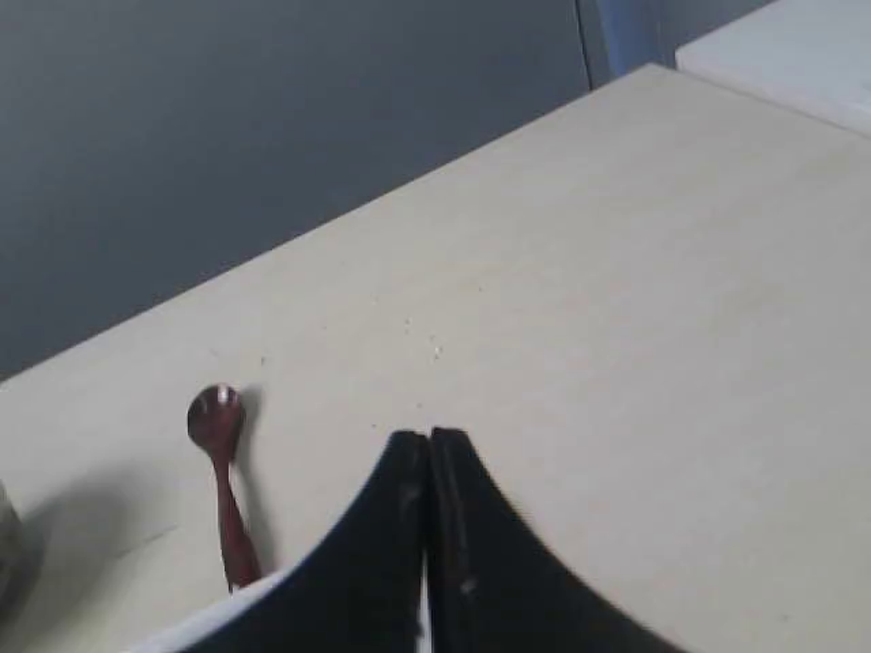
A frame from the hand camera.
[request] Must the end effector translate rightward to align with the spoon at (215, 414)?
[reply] No.
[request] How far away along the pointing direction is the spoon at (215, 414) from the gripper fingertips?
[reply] The spoon at (215, 414) is 31.0 cm ahead.
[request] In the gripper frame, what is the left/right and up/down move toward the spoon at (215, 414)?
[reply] Move the gripper 14.7 cm left and 16.6 cm down.
